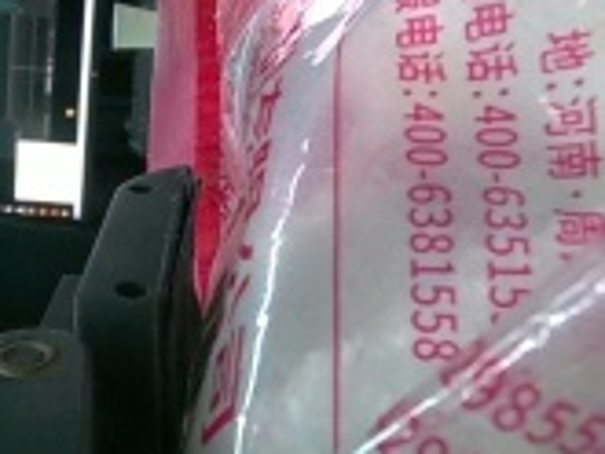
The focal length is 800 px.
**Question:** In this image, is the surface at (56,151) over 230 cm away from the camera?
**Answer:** nope

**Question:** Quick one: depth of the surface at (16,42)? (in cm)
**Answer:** approximately 163.3 cm

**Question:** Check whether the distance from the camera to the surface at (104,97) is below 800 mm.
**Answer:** nope

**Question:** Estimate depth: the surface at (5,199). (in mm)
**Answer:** approximately 1680 mm

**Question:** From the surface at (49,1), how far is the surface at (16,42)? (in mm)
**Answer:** approximately 109 mm

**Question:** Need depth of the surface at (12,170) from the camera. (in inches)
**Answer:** approximately 65.8 in

